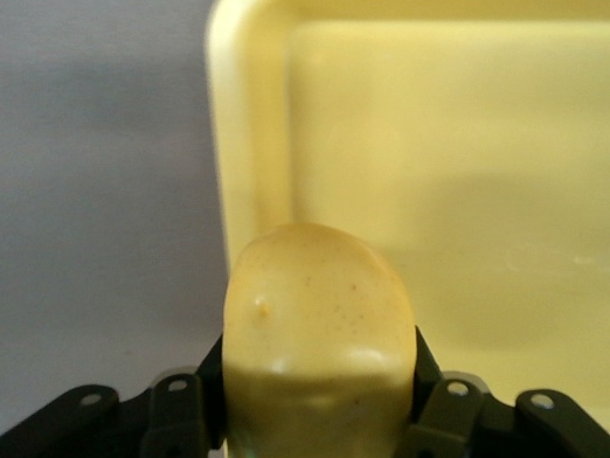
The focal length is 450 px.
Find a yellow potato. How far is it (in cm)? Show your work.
Location: (319, 352)
Opposite edges: (223, 347), (415, 347)
Size in the image = 415 - 223 = 192 px
True size ≈ 4.9 cm
Distance = focal length × true size / size in the image = 450 × 4.9 / 192 = 11.5 cm
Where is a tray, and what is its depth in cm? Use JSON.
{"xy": [496, 112], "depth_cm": 21.6}
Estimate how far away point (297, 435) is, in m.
0.106
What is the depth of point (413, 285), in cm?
24.2
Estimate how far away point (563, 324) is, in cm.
24.0
